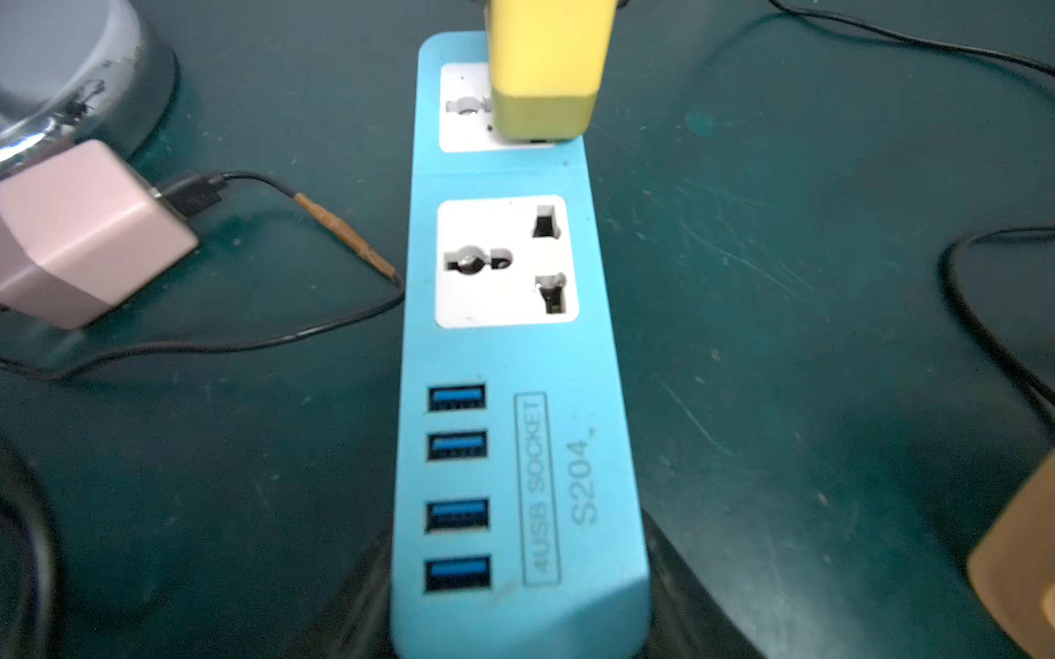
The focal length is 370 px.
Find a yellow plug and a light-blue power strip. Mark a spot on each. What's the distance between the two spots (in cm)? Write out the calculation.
Yellow plug: pixel (549, 74), depth ~ 8.1 cm
Light-blue power strip: pixel (513, 364), depth ~ 8.0 cm
Offset across the image ~ 6.0 cm
Depth offset = 8.1 - 8.0 = 0.1 cm
Total distance = sqrt(offset across the image**2 + depth offset**2) = sqrt(6.0**2 + 0.1**2) = 6.0 cm
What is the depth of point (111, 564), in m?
0.09
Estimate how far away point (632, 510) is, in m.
0.07
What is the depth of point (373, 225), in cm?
13.6
